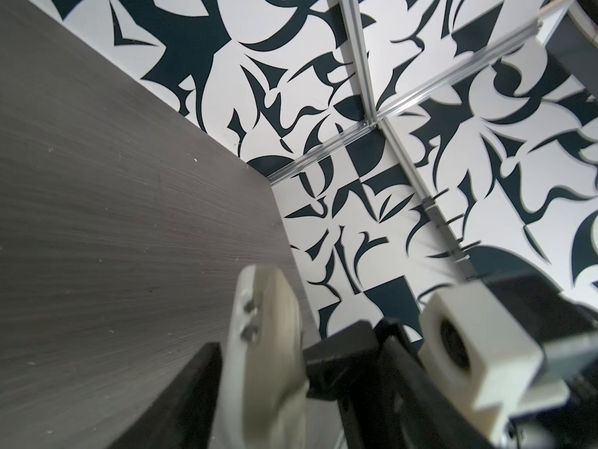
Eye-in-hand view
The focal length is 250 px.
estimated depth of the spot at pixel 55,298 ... 22 cm.
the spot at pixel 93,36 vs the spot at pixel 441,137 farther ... The spot at pixel 441,137.
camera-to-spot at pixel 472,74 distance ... 78 cm.
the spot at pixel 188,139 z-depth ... 52 cm.
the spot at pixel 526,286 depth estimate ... 10 cm.
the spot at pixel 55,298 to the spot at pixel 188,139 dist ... 38 cm.
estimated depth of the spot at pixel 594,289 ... 60 cm.
